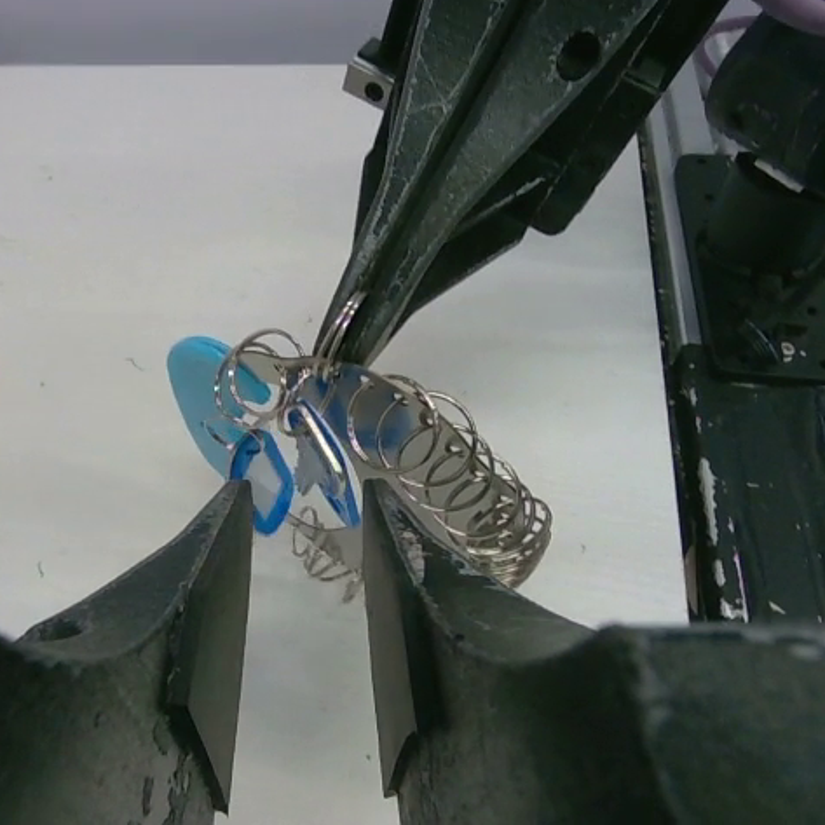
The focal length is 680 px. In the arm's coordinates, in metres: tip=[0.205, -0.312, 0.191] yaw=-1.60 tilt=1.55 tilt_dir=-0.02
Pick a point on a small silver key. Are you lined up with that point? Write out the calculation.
Small silver key: pixel (314, 456)
Spot straight below the gripper: (370, 709)
Offset right in the picture ≈ 0.001 m
Offset up in the picture ≈ 0.016 m
Picture right, in the arm's axes = (cos(yaw), sin(yaw)) = (cos(-1.60), sin(-1.60)) = (-0.029, -1.000)
Picture up, in the arm's axes = (-sin(yaw), cos(yaw)) = (1.000, -0.029)
Move = offset right × picture right + offset up × picture up = 0.001 × (-0.029, -1.000) + 0.016 × (1.000, -0.029) = (0.016, -0.001) m
New position = tip + move = (0.205, -0.312) + (0.016, -0.001) = (0.221, -0.313) m
Distance to move = √(0.016² + (-0.001)²) = 0.016 m
Lined up (within 0.02 m)? 0.016 < 0.02, so yes
